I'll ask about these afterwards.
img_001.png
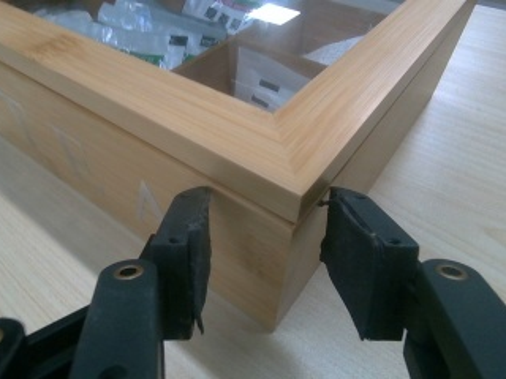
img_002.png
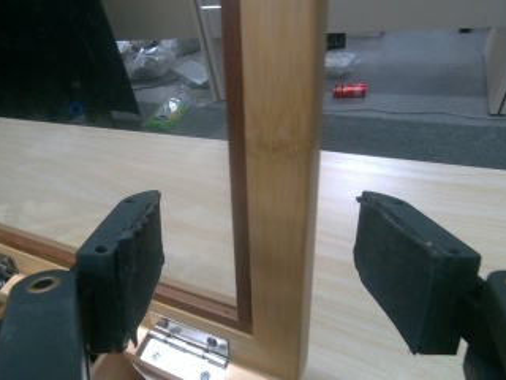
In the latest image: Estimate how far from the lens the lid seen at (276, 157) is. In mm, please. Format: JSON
{"answer_mm": 94}
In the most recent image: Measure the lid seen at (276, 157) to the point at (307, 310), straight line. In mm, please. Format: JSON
{"answer_mm": 58}
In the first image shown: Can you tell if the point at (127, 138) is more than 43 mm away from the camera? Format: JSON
{"answer": true}
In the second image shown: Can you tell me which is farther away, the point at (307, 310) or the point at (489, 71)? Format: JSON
{"answer": "point at (489, 71)"}
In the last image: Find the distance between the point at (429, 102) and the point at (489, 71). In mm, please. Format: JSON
{"answer_mm": 275}
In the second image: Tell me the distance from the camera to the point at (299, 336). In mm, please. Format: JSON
{"answer_mm": 119}
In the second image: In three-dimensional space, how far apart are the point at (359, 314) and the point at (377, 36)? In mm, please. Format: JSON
{"answer_mm": 2084}
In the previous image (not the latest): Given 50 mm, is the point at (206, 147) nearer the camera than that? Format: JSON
{"answer": false}
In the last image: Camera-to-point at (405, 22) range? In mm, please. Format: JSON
{"answer_mm": 1273}
